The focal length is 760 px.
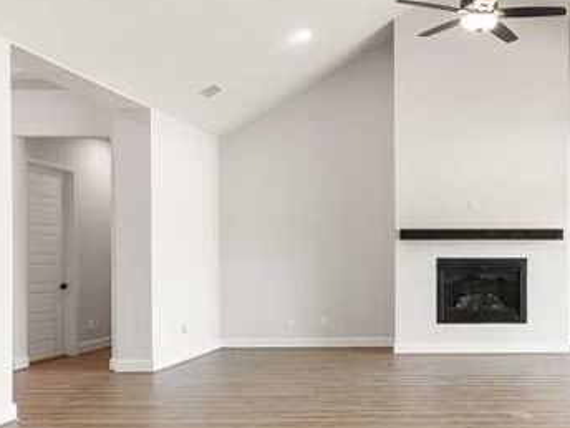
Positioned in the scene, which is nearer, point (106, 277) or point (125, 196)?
point (125, 196)

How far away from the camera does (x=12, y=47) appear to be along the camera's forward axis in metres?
6.21

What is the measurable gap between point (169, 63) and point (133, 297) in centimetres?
240

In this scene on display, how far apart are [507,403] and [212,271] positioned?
5262 mm

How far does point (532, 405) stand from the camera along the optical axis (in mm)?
5361

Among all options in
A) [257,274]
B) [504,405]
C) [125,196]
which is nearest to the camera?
[504,405]

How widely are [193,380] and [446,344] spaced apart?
9.93 ft

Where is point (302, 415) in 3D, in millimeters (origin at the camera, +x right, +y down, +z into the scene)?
(150, 1440, 5440)

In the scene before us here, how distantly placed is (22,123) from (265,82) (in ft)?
8.50

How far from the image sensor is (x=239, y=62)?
26.8 feet

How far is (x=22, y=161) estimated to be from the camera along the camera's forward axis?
9.23 m

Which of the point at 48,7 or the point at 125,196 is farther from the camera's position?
the point at 125,196

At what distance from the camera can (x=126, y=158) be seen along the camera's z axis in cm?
839

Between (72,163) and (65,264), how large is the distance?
1219 mm

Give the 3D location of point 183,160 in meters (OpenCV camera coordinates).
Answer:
(-1.04, -0.58, 9.21)

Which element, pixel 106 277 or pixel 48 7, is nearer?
pixel 48 7

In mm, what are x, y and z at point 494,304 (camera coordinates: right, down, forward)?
(2487, 1072, 8659)

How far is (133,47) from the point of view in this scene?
6.83 meters

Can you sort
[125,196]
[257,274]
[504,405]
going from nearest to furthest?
[504,405]
[125,196]
[257,274]

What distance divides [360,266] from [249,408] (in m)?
4.32

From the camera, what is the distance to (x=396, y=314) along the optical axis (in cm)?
879

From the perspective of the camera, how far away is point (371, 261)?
388 inches

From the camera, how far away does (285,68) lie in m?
8.99
